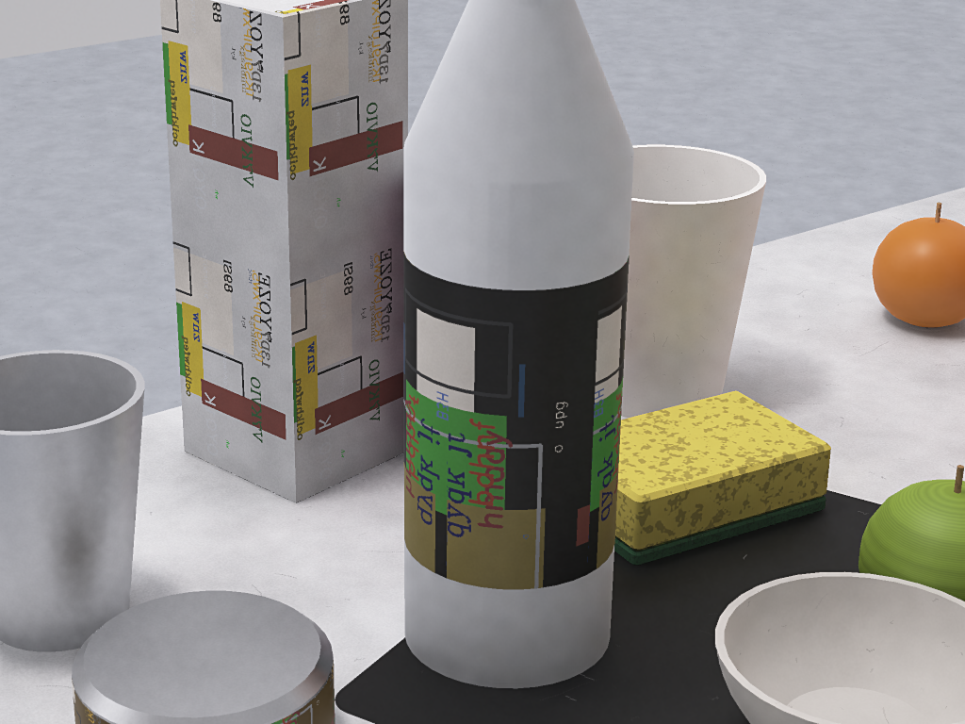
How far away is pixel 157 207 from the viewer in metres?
4.01

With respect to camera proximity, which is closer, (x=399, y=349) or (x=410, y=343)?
(x=410, y=343)

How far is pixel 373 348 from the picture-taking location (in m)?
0.79

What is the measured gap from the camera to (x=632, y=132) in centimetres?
459.7

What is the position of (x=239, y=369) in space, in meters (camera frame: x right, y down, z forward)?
(-0.101, 0.003, 0.778)

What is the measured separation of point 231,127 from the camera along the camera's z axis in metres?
0.74

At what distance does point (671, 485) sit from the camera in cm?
73.3

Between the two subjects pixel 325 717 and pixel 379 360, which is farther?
pixel 379 360

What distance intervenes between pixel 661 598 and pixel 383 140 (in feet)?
0.71

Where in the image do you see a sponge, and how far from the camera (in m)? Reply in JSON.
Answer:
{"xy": [712, 475], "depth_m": 0.741}

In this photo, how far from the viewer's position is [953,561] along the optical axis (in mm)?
650

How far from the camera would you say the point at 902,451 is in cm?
83.5

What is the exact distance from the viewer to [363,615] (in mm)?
699

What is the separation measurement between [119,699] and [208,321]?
23.4 cm

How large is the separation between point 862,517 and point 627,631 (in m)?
0.14

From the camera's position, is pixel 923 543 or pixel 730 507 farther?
pixel 730 507

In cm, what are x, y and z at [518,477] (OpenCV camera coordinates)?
(1.2, 3.9, 62.2)

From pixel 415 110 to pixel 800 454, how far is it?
4.05m
